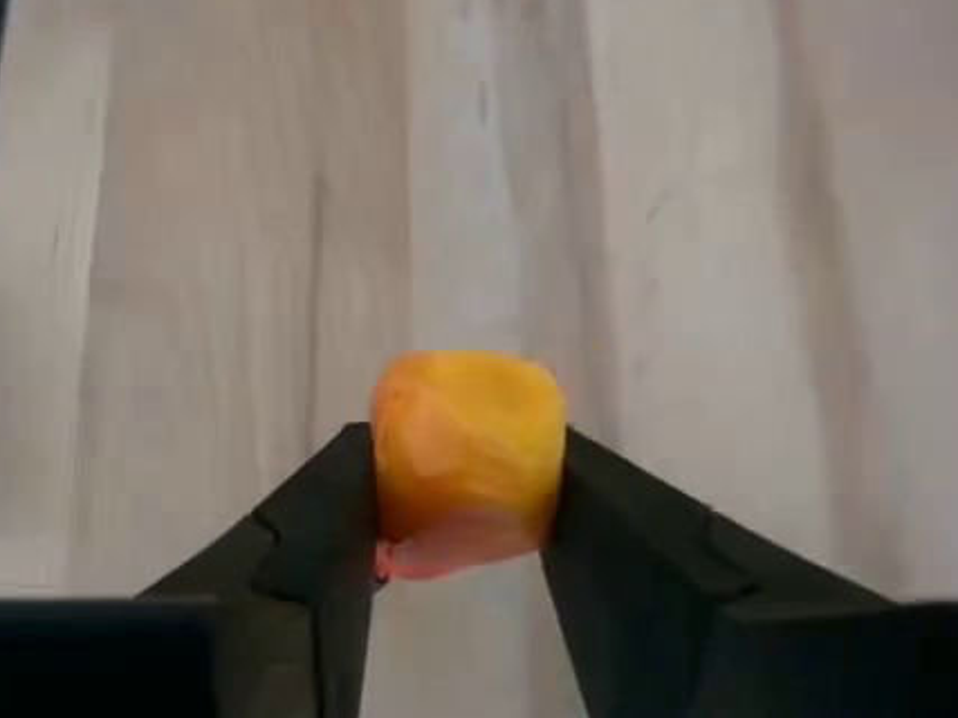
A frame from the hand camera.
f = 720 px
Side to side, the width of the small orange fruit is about 2 cm.
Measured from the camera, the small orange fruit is 9 cm away.
